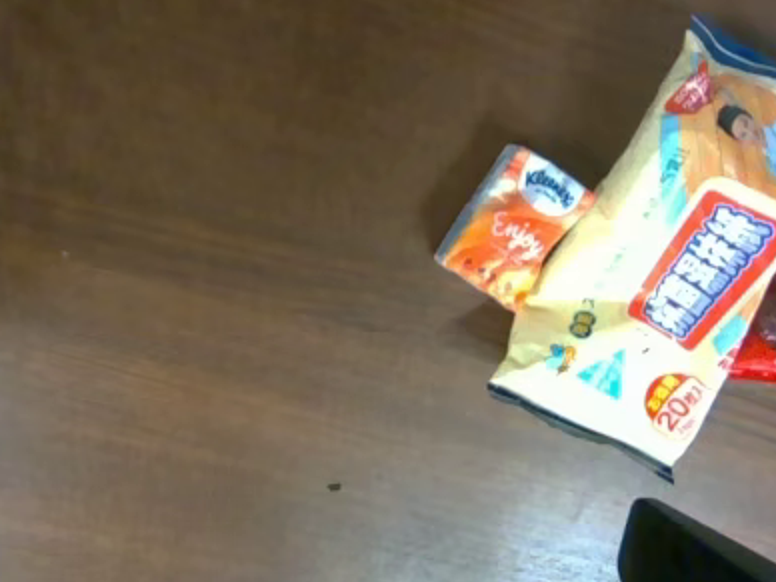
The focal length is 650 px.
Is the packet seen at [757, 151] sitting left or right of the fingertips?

right

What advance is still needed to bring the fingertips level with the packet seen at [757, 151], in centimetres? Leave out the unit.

24.7

